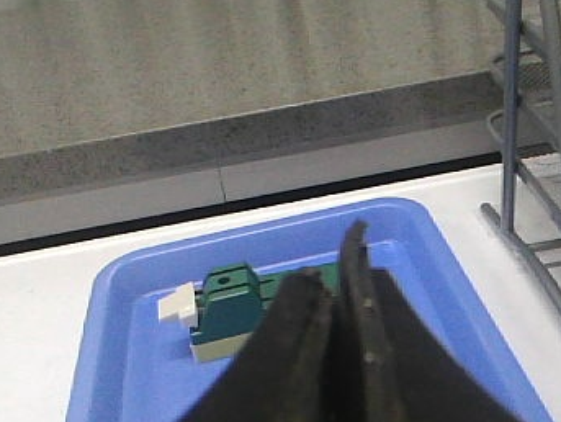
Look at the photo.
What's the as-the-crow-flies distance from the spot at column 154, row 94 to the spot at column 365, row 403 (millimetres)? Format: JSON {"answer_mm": 734}
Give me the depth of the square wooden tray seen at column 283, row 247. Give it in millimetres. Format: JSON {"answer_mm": null}
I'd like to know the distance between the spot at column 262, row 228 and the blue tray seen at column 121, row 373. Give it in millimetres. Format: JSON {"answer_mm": 158}
